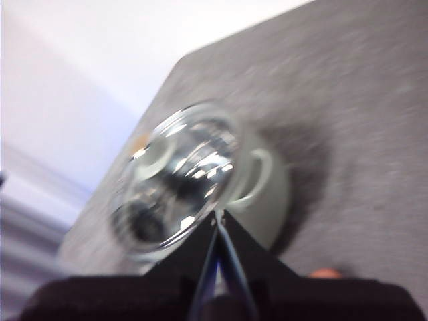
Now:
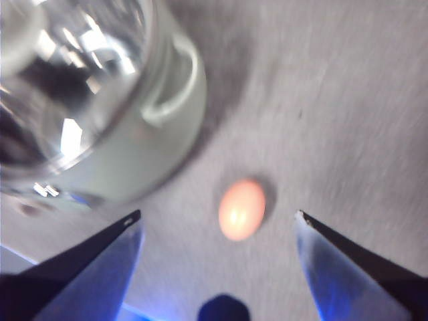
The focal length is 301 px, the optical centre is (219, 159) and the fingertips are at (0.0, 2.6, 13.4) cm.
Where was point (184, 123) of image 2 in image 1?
[267, 212]
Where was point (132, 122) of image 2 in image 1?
[222, 207]
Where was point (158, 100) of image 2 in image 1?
[242, 193]
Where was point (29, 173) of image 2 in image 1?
[156, 245]
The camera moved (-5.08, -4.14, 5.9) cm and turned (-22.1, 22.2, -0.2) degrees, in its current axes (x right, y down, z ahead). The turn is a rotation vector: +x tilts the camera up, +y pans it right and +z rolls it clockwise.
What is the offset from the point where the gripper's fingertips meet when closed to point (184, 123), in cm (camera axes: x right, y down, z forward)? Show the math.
In image 1: (267, 212)
Lens distortion: small
With the camera's turn undone = (267, 212) rotated by (22.1, -22.2, 0.2) degrees = (147, 93)
Parallax in x = 147 - 184 = -37 px
Pixels from centre = 147 - 219 = -72 px
Depth = (focal length * move right - pixels from centre * move ahead) / parallax = (301 * (-5.08) - (-72) * 5.9) / (-37) = (-1529.08 - (-424.8)) / (-37) = -1104.28 / (-37) = 29.8 cm
Right of the camera = (x - centre x) * depth / focal length = (184 - 219) * 29.8 / 301 = -3.5 cm
Down from the camera = (y - centre y) * depth / focal length = (123 - 159) * 29.8 / 301 = -3.6 cm
Offset = (right, down, depth) - fingertips = (-3.5, -3.6, 29.8) - (0.0, 2.6, 13.4) = (-3.5, -6.2, 16.4) cm
If I closed now, would that point be between the fingertips? no
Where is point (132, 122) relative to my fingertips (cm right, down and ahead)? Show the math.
In image 1: (222, 207)
Lens distortion: small
With the camera's turn undone = (222, 207) rotated by (22.1, -22.2, 0.2) degrees = (97, 87)
Parallax in x = 97 - 132 = -35 px
Pixels from centre = 97 - 219 = -122 px
Depth = (focal length * move right - pixels from centre * move ahead) / parallax = (301 * (-5.08) - (-122) * 5.9) / (-35) = (-1529.08 - (-719.8)) / (-35) = -809.28 / (-35) = 23.1 cm
Right of the camera = (x - centre x) * depth / focal length = (132 - 219) * 23.1 / 301 = -6.7 cm
Down from the camera = (y - centre y) * depth / focal length = (122 - 159) * 23.1 / 301 = -2.8 cm
Offset = (right, down, depth) - fingertips = (-6.7, -2.8, 23.1) - (0.0, 2.6, 13.4) = (-6.7, -5.4, 9.7) cm
If I closed now, would that point be between the fingertips? no
